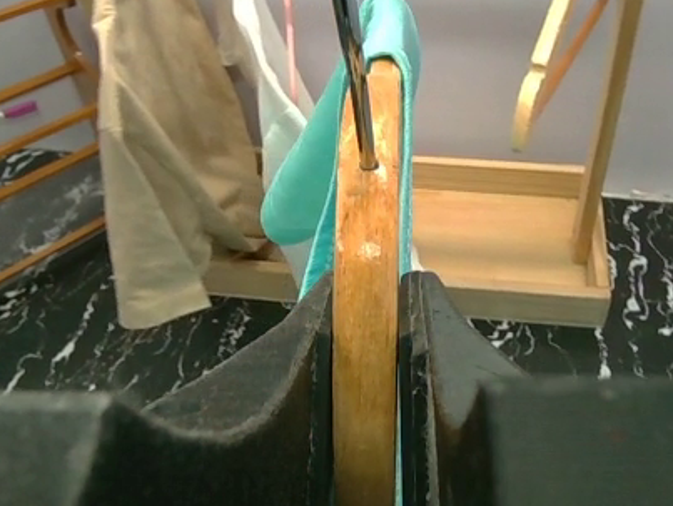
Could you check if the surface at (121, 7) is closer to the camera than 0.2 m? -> no
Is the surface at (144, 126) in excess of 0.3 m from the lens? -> yes
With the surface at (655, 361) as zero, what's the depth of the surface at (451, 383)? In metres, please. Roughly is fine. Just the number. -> -0.61
